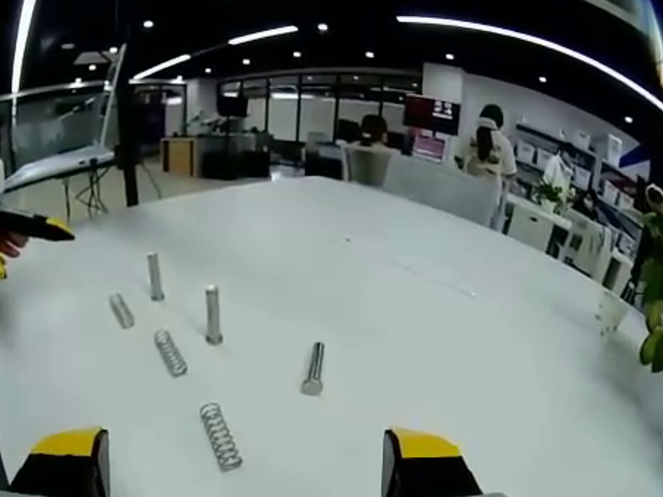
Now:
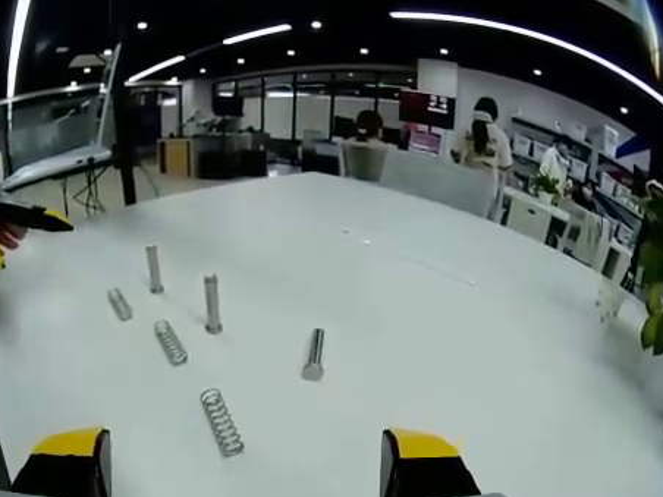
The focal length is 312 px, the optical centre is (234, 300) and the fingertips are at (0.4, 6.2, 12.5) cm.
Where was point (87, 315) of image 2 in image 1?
[88, 321]
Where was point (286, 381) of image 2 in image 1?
[286, 396]
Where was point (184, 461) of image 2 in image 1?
[182, 473]
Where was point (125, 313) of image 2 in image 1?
[127, 320]
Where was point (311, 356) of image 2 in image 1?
[310, 371]
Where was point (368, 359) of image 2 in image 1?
[368, 372]
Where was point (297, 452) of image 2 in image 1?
[295, 466]
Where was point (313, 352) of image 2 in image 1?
[312, 367]
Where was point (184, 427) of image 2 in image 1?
[183, 438]
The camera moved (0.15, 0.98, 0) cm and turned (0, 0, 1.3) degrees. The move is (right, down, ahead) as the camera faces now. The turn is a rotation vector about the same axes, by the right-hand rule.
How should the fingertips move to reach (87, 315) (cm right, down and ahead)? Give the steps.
In image 1: (88, 321)
Lens distortion: small
Without the rotation = (88, 321) rotated by (0, 0, -1.3) degrees = (89, 324)
Parallax in y = 324 − 315 = 9 px, too small to triangulate
Estimated depth ≈ 32.8 cm
Right of the camera ≈ -16.9 cm
Down from the camera ≈ 1.8 cm
From the fingertips = (right, down, depth) − fingertips = (-16.9, 1.8, 32.8) − (0.4, 6.2, 12.5) = (-17.3, -4.4, 20.3) cm
Is that point where the fingertips would close? no
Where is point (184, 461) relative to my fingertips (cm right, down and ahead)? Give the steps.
In image 1: (182, 473)
Lens distortion: too large to triangulate
Estimated depth ≈ 18.2 cm
Right of the camera ≈ -3.3 cm
Down from the camera ≈ 10.5 cm
From the fingertips = (right, down, depth) − fingertips = (-3.3, 10.5, 18.2) − (0.4, 6.2, 12.5) = (-3.7, 4.3, 5.7) cm
Is that point where the fingertips would close? no
